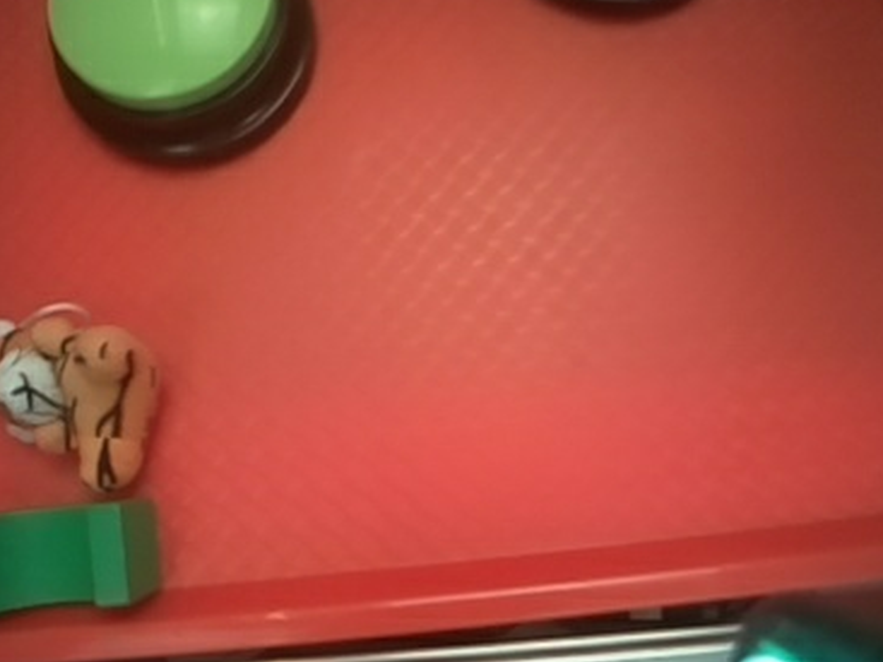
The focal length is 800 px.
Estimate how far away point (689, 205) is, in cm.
26.5
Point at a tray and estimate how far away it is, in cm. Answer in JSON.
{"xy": [670, 328], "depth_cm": 26.2}
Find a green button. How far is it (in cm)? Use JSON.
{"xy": [172, 3], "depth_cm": 23.8}
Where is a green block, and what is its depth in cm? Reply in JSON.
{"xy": [44, 564], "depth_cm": 23.6}
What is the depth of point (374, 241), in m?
0.266
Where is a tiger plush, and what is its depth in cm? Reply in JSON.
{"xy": [75, 400], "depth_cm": 23.1}
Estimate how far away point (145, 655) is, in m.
0.241
